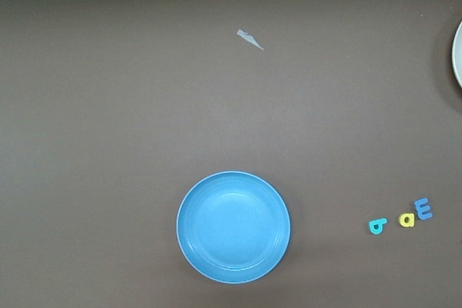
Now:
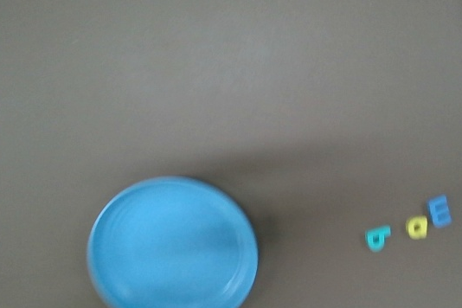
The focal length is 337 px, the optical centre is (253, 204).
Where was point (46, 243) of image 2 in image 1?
[147, 214]
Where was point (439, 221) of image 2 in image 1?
[423, 216]
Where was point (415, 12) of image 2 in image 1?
[398, 75]
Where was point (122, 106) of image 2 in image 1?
[208, 127]
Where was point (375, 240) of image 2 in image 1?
[376, 227]
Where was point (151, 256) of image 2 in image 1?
[216, 227]
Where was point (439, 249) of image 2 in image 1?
[425, 238]
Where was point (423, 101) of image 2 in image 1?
[406, 130]
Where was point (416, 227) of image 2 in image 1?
[406, 219]
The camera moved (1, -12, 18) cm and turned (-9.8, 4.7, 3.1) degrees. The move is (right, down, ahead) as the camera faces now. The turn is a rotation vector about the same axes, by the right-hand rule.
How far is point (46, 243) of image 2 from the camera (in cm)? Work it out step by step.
In image 1: (147, 214)
Lens distortion: small
Without the rotation = (147, 214) rotated by (9.8, -4.7, -3.1) degrees = (114, 162)
Shift in y = 162 - 243 = -81 px
Pixels from centre = 162 - 204 = -42 px
Depth = (focal length × move down - pixels from centre × move ahead) / shift = (337 × (-12) - (-42) × 18) / (-81) = (-4044 - (-756)) / (-81) = -3288 / (-81) = 40.6 cm
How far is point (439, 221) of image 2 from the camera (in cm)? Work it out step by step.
In image 1: (423, 216)
Lens distortion: small
Without the rotation = (423, 216) rotated by (9.8, -4.7, -3.1) degrees = (390, 150)
Shift in y = 150 - 221 = -71 px
Pixels from centre = 150 - 204 = -54 px
Depth = (focal length × move down - pixels from centre × move ahead) / shift = (337 × (-12) - (-54) × 18) / (-71) = (-4044 - (-972)) / (-71) = -3072 / (-71) = 43.3 cm
